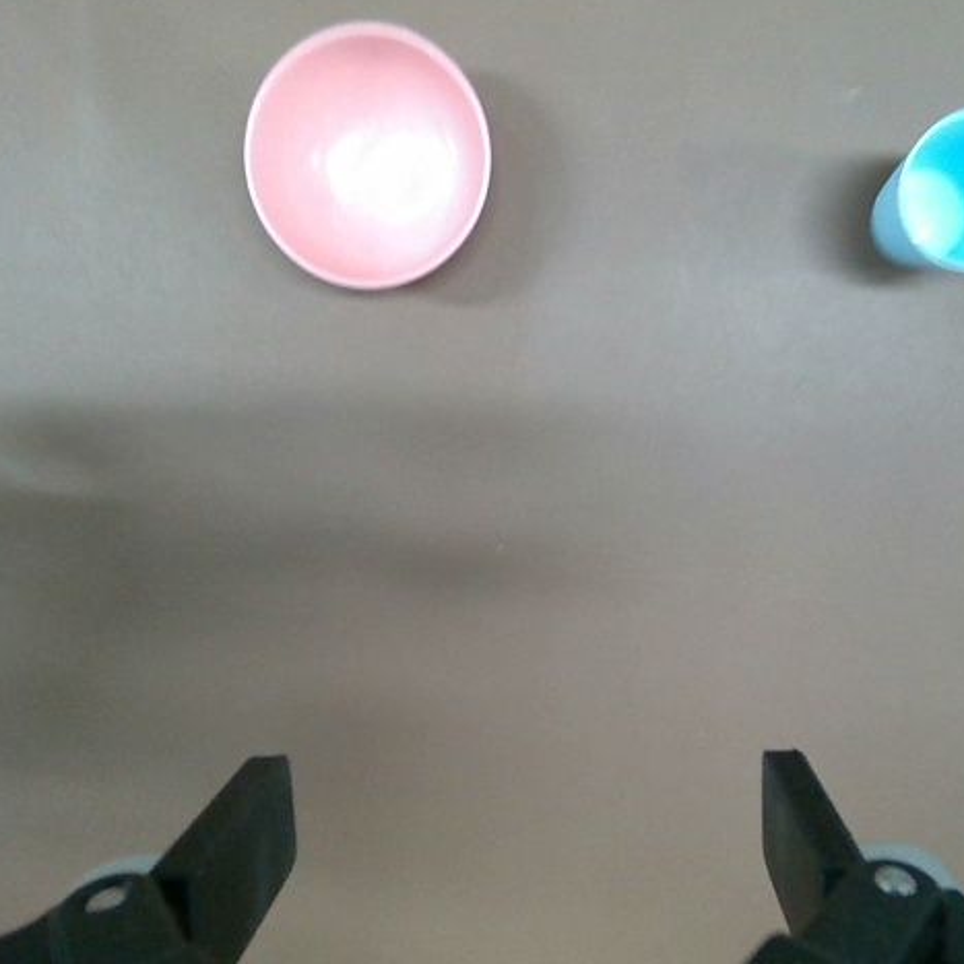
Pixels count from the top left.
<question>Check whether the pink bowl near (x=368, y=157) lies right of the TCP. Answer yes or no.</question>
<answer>No.</answer>
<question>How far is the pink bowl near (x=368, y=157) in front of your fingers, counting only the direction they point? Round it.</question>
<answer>Approx. 33 cm.</answer>
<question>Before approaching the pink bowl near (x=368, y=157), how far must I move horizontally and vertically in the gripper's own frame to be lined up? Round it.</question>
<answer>Left by 11 cm and up by 21 cm.</answer>
